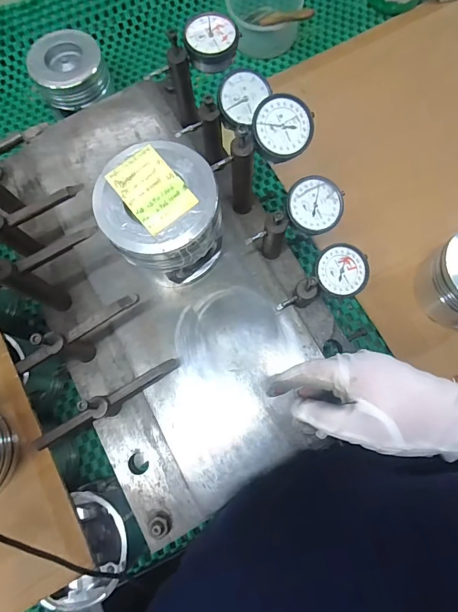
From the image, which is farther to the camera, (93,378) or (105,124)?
(105,124)

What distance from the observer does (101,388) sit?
0.409 meters

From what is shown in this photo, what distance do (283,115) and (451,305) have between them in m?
0.324

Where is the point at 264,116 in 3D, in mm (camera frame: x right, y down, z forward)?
(32, -169, 339)

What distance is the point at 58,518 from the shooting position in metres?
0.413

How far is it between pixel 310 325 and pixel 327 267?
0.224ft

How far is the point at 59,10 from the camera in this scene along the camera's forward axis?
689 millimetres

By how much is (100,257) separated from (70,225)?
2.18 inches

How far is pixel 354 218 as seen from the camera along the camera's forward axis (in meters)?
0.628

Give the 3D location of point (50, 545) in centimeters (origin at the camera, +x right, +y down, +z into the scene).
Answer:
(-19.0, 25.5, 40.4)

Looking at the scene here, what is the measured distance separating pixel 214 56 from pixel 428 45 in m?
0.515

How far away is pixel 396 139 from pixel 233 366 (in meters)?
0.531

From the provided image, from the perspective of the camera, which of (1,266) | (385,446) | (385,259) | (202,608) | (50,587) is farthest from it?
(385,259)

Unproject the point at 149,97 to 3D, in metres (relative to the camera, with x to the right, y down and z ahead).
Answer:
(-0.102, -0.266, 0.485)

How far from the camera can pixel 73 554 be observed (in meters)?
0.403

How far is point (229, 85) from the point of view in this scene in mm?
377

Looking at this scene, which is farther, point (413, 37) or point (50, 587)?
point (413, 37)

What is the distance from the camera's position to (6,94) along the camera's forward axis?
0.709 meters

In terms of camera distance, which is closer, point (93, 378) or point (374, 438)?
point (374, 438)

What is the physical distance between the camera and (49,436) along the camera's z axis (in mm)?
362

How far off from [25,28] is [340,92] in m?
0.579

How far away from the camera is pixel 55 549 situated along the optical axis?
1.329 feet

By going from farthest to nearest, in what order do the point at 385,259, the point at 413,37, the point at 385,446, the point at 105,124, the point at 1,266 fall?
the point at 413,37 → the point at 385,259 → the point at 105,124 → the point at 1,266 → the point at 385,446
